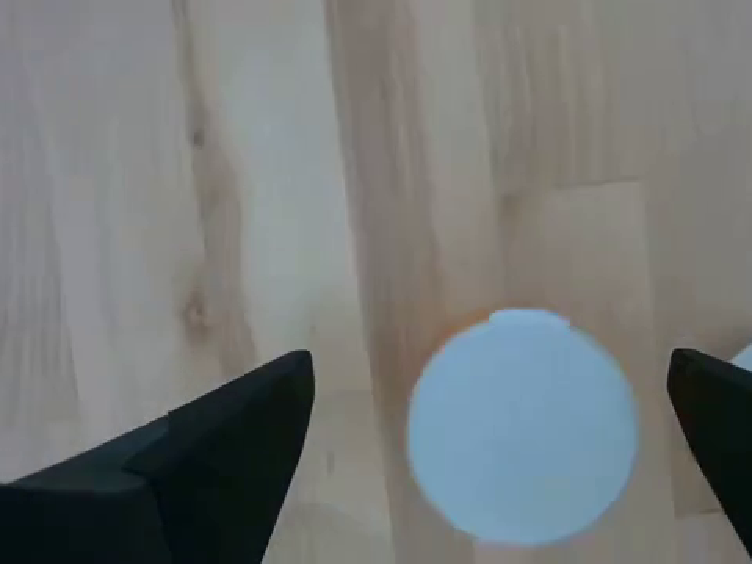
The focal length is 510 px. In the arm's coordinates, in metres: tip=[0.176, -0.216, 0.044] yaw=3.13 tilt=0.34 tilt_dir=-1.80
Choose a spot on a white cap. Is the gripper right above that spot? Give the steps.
White cap: at (524, 433)
Where the gripper would land: (495, 375)
Error right in the picture: about 0.004 m
Error up in the picture: about -0.009 m
Picture right, in the arm's axes = (cos(yaw), sin(yaw)) = (cos(3.13), sin(3.13)) = (-1.000, 0.012)
Picture up, in the arm's axes = (-sin(yaw), cos(yaw)) = (-0.012, -1.000)
Move = error right * picture right + error up * picture up = 0.004 * (-1.000, 0.012) + (-0.009) * (-0.012, -1.000) = (-0.004, 0.009) m
Target = tip + move = (0.176, -0.216) + (-0.004, 0.009) = (0.172, -0.207) m
Length of the move = sqrt((-0.004)^2 + 0.009^2) = 0.010 m
Lined up (within 0.02 m)? 0.010 < 0.02, so yes
